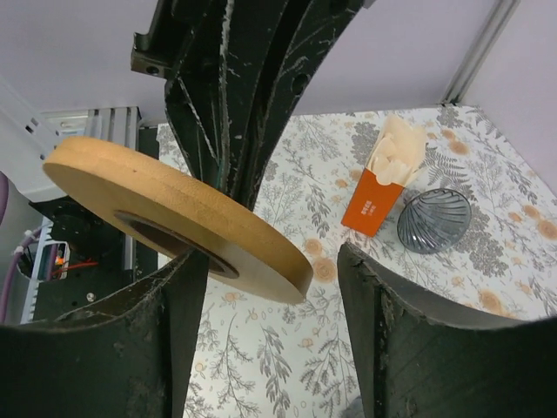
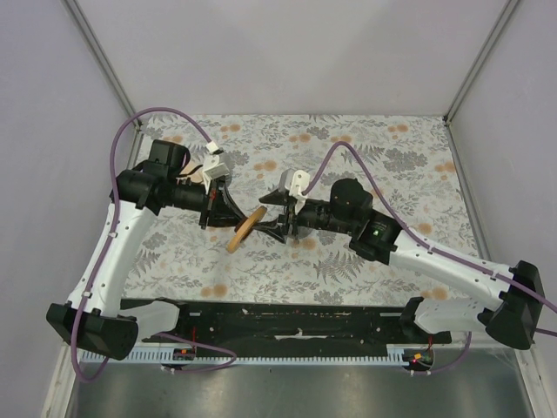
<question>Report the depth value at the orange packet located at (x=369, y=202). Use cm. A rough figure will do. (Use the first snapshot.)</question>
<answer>48cm.</answer>
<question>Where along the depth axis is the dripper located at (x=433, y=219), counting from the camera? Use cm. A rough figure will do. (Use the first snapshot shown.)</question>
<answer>54cm.</answer>
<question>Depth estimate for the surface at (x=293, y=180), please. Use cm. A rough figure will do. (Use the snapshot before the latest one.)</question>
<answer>59cm.</answer>
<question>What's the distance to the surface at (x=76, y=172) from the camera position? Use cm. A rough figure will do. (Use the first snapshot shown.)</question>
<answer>11cm.</answer>
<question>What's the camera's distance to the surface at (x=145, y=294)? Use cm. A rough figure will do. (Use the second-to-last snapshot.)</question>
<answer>9cm.</answer>
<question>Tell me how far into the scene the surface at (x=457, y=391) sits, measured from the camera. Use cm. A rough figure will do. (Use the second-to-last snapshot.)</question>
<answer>6cm.</answer>
